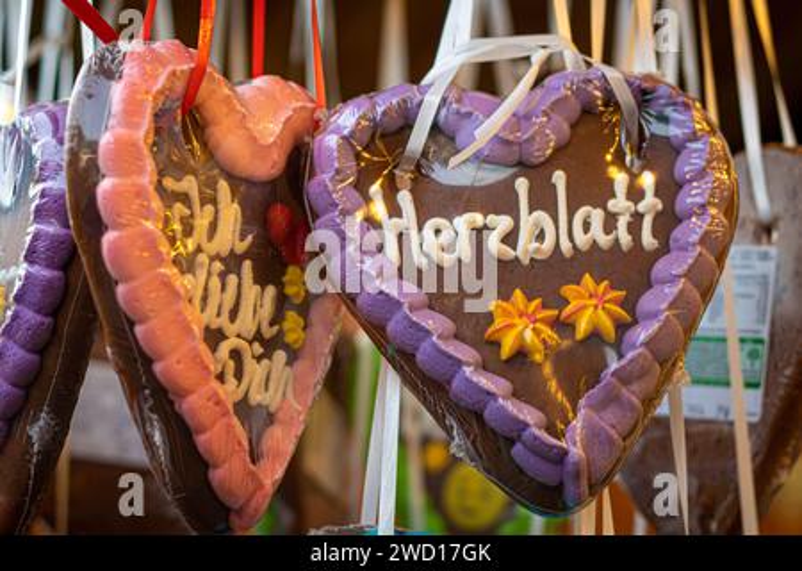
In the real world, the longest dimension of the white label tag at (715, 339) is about 3.3 inches.
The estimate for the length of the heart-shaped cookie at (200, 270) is 6.4 inches.
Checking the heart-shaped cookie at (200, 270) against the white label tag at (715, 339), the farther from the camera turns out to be the white label tag.
